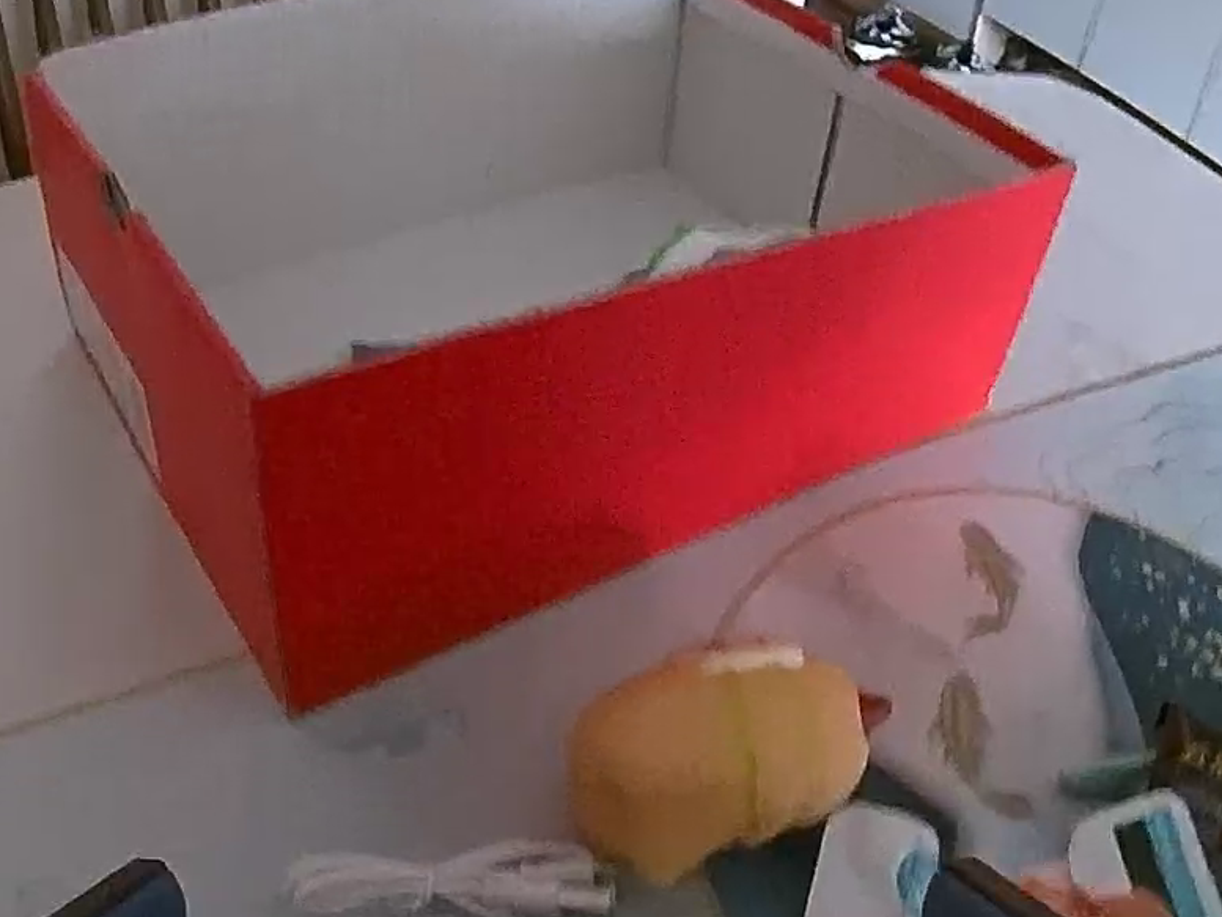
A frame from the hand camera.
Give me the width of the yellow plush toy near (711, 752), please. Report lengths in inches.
1.8 inches
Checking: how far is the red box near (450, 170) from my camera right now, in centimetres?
46.1 centimetres
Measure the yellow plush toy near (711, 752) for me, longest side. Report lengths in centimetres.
7.3 centimetres
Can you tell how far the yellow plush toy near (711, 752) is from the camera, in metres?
0.256 metres
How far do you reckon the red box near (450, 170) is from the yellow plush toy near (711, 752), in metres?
0.302 metres
